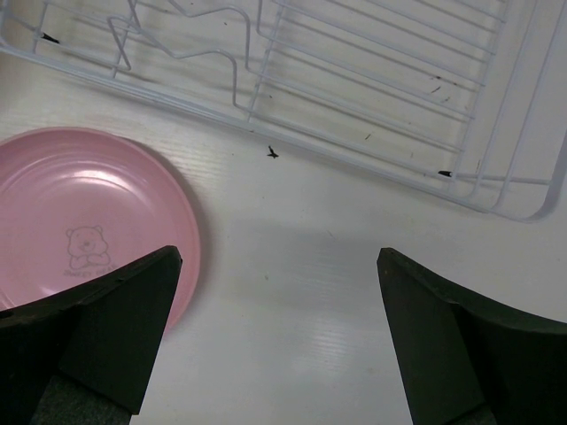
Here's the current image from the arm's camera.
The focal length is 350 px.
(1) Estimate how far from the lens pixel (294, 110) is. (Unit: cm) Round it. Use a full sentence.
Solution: The estimated depth of pixel (294, 110) from the camera is 31cm.
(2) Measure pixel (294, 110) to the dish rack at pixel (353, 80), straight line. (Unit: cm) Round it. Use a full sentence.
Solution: The Euclidean distance from pixel (294, 110) to the dish rack at pixel (353, 80) measures 6cm.
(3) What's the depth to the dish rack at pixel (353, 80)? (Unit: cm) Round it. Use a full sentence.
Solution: The camera is separated from the dish rack at pixel (353, 80) by 32cm.
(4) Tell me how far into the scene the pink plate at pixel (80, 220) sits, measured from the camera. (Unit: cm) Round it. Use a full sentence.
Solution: The pink plate at pixel (80, 220) appears at a camera distance of 29cm.
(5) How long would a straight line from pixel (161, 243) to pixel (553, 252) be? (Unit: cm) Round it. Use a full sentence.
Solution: In the real scene, pixel (161, 243) and pixel (553, 252) are separated by 39cm, point to point.
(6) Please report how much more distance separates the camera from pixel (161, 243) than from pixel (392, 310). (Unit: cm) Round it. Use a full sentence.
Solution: Along the optical axis, pixel (161, 243) is offset behind pixel (392, 310) by 18cm.
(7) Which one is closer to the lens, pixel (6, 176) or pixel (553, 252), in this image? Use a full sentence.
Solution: Of pixel (6, 176) and pixel (553, 252), the lower depth value goes to pixel (6, 176).
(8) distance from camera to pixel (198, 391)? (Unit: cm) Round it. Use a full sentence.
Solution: In camera coordinates, pixel (198, 391) has a depth of 32cm.
